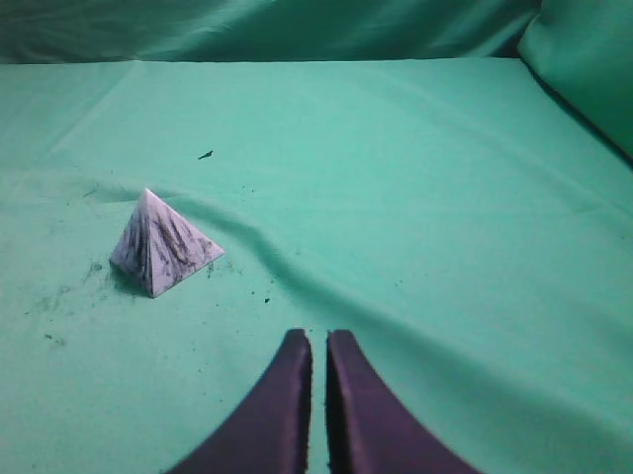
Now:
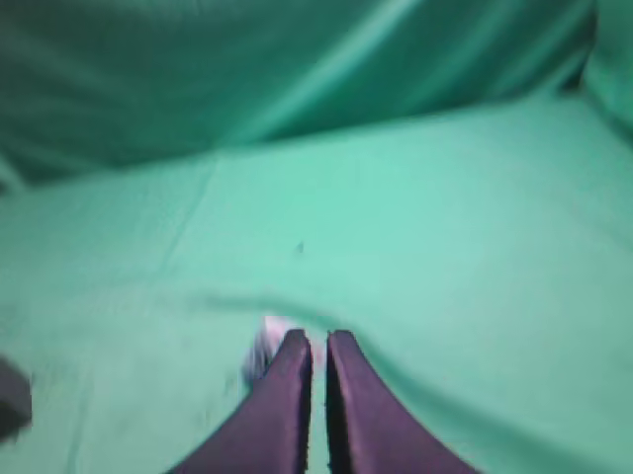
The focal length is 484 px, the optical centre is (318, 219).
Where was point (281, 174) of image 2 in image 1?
[202, 88]
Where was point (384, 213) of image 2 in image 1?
[306, 134]
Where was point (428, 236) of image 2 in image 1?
[350, 157]
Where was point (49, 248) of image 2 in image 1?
out of view
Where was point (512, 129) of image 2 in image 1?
[449, 80]
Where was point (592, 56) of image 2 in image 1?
[534, 23]
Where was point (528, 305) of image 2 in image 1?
[442, 224]
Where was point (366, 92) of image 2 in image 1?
[307, 21]
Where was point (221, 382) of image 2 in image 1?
[84, 269]
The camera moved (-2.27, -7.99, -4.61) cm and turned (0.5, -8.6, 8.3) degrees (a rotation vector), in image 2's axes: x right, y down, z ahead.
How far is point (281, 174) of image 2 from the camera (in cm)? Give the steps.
Same point in image 1: (202, 88)
Lens distortion: small
Without the rotation = (202, 88) rotated by (-0.5, 8.6, -8.3) degrees = (260, 108)
Shift in y = 108 - 174 = -66 px
Pixels from centre = 108 - 219 = -111 px
Depth = (focal length · move down - pixels from centre · move ahead) / shift = (484 · (-7.99) - (-111) · (-4.61)) / (-66) = (-3867.16 - 511.71) / (-66) = -4378.87 / (-66) = 66.3 cm
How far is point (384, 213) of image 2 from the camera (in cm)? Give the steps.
Same point in image 1: (306, 134)
Lens distortion: small
Without the rotation = (306, 134) rotated by (-0.5, 8.6, -8.3) degrees = (367, 135)
Shift in y = 135 - 213 = -78 px
Pixels from centre = 135 - 219 = -84 px
Depth = (focal length · move down - pixels from centre · move ahead) / shift = (484 · (-7.99) - (-84) · (-4.61)) / (-78) = (-3867.16 - 387.24) / (-78) = -4254.4 / (-78) = 54.5 cm
